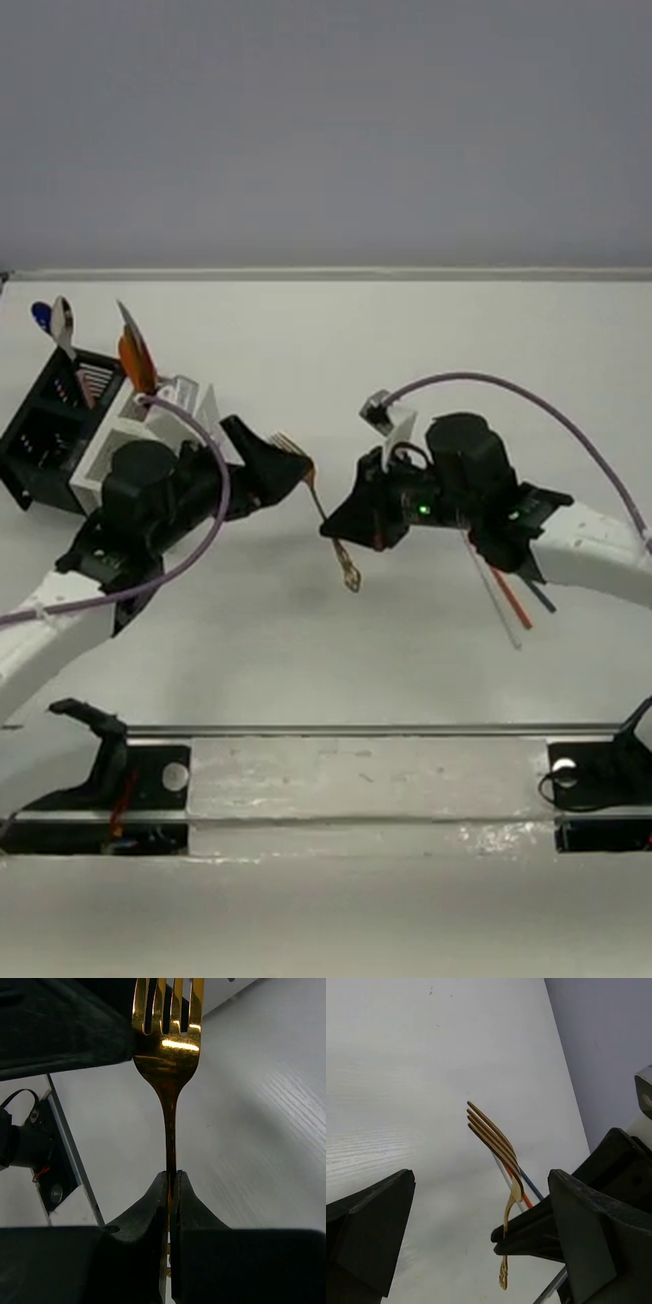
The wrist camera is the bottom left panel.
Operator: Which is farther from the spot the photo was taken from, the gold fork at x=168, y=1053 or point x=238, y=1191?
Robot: Point x=238, y=1191.
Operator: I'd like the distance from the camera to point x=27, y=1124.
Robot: Approx. 503 mm.
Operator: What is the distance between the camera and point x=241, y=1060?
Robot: Approx. 280 mm.
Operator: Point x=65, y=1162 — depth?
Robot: Approx. 420 mm.
